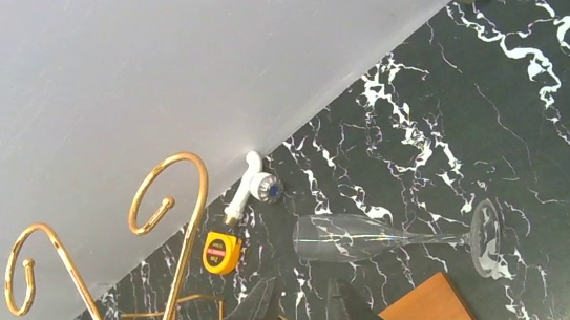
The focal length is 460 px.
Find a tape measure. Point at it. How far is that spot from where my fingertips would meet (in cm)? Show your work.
Where the fingertips would meet: at (302, 286), depth ≈ 14.9 cm
Tape measure: at (223, 249), depth ≈ 63.1 cm
Ahead = object depth - fingertip depth = 63.1 - 14.9 = 48.2 cm
Right of the fingertips ≈ -11.6 cm
Down from the fingertips ≈ 1.0 cm
Total distance = √(ahead² + right² + down²) = √(48.2² + (-11.6)² + 1.0²) = 49.6 cm
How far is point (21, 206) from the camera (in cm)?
58.7
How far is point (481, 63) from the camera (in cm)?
48.8
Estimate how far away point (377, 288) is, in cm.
50.2
